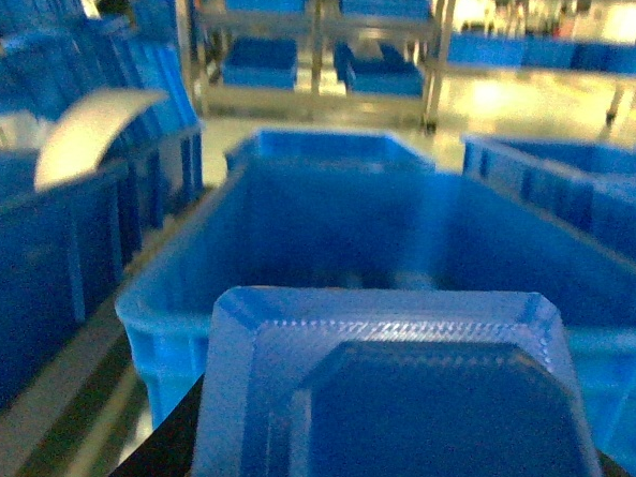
Question: Which one is closer up, the point at <50, 382> or the point at <403, 355>?
Answer: the point at <403, 355>

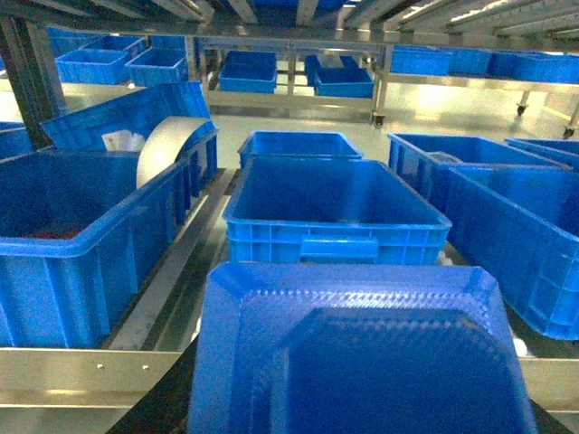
Question: Which one is closer up, the point at <165, 270> or the point at <486, 176>?
Answer: the point at <165, 270>

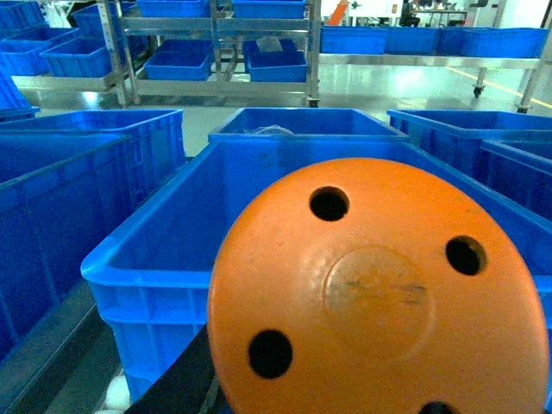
Question: Which one is closer up, the point at <316, 310> or the point at <42, 255>?
Answer: the point at <316, 310>

